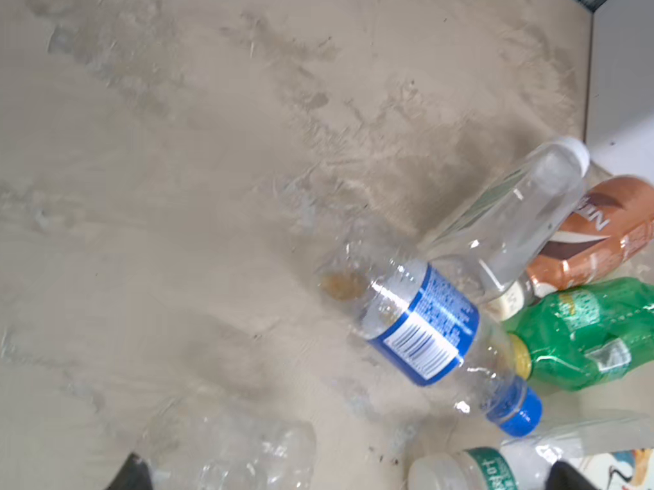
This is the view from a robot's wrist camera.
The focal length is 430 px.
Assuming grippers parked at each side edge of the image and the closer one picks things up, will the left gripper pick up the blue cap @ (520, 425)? no
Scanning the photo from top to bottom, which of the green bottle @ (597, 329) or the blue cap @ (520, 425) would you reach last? the blue cap
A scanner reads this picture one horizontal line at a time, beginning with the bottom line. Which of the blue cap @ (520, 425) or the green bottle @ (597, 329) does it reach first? the blue cap
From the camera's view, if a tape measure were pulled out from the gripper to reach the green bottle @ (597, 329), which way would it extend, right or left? right
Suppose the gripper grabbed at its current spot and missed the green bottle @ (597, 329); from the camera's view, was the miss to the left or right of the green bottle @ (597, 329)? left
